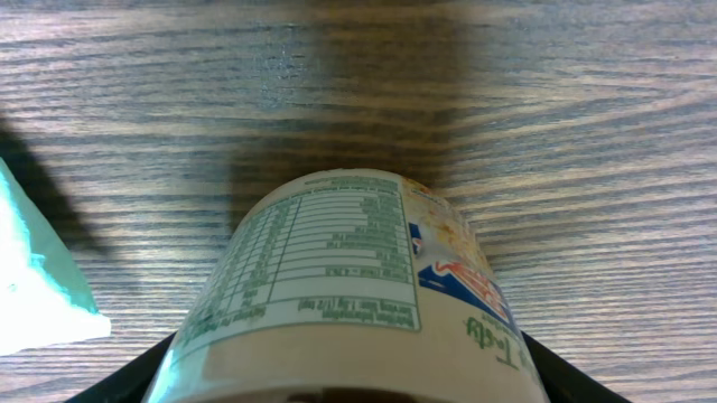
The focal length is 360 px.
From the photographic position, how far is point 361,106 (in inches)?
3.21

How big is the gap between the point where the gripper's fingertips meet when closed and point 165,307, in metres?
0.062

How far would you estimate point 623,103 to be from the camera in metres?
0.079

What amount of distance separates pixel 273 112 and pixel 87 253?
7.2 centimetres

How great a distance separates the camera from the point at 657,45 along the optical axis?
73mm

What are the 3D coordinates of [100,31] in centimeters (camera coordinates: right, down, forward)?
(-5.3, -3.5, 7.5)

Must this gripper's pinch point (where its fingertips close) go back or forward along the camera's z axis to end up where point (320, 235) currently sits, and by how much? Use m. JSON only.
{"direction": "back", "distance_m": 0.027}

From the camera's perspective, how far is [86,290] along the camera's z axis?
3.67 inches

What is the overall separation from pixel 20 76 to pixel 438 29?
0.300ft

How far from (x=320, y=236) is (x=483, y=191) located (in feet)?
0.150

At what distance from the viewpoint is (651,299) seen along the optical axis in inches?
4.19

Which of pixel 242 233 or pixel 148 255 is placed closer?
pixel 242 233

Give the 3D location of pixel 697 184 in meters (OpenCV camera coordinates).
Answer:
(0.084, -0.004, 0.088)

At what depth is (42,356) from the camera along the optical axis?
0.127m

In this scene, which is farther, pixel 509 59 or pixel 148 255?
pixel 148 255

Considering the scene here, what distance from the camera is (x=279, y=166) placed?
0.089m

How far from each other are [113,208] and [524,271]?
0.114 meters

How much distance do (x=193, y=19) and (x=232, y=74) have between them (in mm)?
13

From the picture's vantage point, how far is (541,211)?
3.66 inches

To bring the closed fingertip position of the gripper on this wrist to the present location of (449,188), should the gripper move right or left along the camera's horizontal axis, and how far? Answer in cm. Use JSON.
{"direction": "right", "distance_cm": 2.4}

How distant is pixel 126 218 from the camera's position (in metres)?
0.098

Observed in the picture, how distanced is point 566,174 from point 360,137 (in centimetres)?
5.1

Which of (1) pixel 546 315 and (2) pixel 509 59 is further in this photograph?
(1) pixel 546 315

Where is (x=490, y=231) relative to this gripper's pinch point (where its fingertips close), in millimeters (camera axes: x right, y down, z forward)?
(36, -27, 2)

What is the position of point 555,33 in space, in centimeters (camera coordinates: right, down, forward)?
(4.0, -3.4, 7.3)
